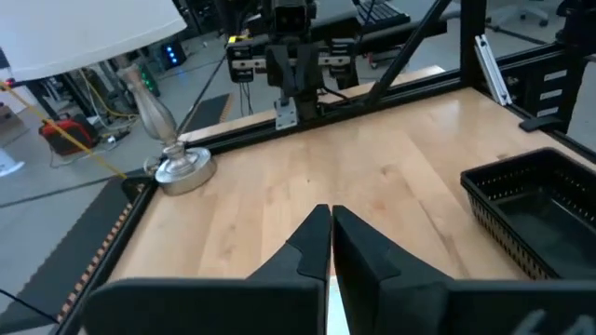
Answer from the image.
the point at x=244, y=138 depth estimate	71 centimetres
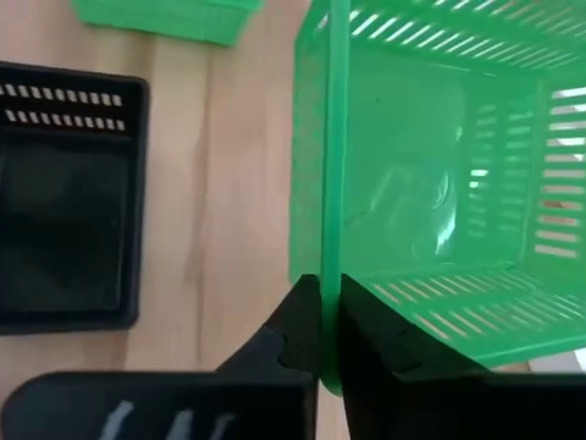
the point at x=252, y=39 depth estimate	35 centimetres
